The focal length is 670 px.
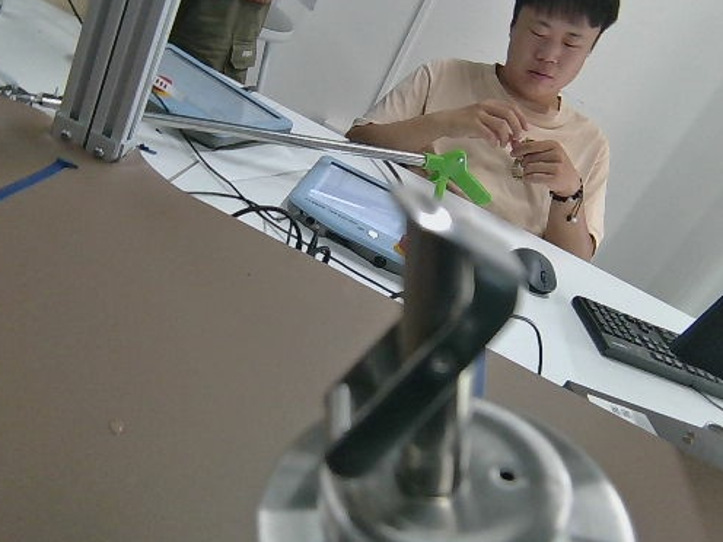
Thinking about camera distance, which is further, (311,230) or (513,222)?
(513,222)

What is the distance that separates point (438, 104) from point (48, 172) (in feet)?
3.335

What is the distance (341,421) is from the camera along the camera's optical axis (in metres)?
0.179

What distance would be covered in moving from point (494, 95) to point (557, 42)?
17.4cm

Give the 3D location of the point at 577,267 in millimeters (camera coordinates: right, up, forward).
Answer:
(404, 7, 1264)

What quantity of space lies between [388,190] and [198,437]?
0.699 m

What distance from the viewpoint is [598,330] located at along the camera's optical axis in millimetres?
1018

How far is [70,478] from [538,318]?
0.771 meters

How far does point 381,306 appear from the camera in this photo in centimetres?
60.9

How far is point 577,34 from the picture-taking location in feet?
4.249

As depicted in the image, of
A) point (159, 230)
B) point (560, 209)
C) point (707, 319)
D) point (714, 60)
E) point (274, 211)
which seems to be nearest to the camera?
point (159, 230)

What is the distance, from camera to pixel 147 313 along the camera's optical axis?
462 mm

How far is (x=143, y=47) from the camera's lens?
53.9 cm

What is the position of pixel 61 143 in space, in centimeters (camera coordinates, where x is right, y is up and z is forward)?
(-26.2, 11.2, 58.2)

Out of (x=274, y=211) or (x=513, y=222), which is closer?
(x=274, y=211)

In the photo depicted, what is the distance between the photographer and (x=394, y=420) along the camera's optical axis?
16.6 cm

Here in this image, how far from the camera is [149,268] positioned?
50.3cm

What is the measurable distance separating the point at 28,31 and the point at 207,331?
81.8 cm

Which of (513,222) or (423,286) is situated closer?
(423,286)

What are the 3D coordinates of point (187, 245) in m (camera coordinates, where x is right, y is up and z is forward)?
(-0.143, 0.021, 0.551)

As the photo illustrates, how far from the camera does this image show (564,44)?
1.311 meters

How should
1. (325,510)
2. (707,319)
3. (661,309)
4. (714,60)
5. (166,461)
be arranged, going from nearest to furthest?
1. (325,510)
2. (166,461)
3. (707,319)
4. (661,309)
5. (714,60)

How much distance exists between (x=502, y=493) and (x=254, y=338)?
1.083 ft
